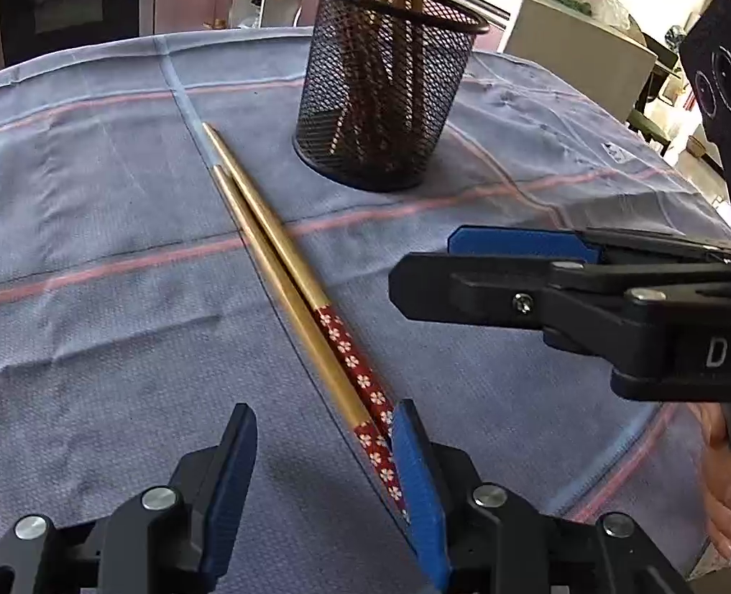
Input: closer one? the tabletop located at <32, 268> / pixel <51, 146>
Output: the tabletop located at <32, 268>
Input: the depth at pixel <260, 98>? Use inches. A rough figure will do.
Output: 10 in
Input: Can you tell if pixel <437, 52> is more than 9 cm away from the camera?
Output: yes
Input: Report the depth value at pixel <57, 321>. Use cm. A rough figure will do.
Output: 13 cm
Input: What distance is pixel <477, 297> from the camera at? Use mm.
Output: 105 mm
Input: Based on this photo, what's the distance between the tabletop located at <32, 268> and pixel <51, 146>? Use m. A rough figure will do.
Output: 0.10 m
